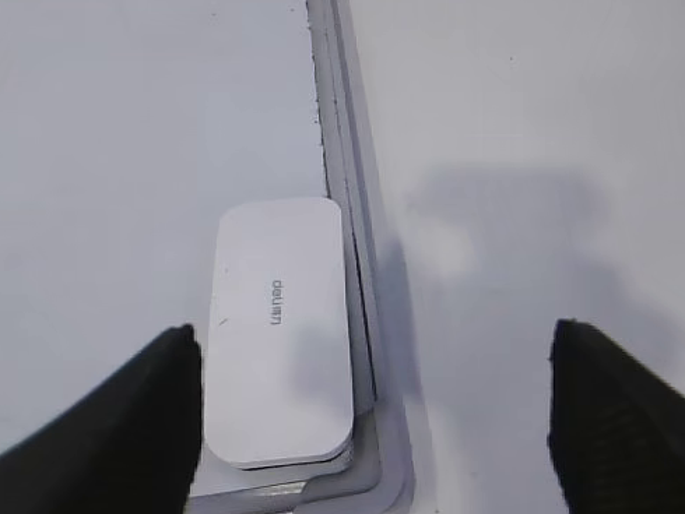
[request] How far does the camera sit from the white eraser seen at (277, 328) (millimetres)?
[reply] 302 mm
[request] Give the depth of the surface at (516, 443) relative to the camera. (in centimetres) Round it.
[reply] 30 cm
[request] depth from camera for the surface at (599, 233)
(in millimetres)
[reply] 358 mm
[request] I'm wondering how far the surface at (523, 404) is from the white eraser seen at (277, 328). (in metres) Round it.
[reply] 0.12 m
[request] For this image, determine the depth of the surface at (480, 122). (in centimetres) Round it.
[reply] 41 cm
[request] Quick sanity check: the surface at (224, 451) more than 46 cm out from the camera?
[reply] no
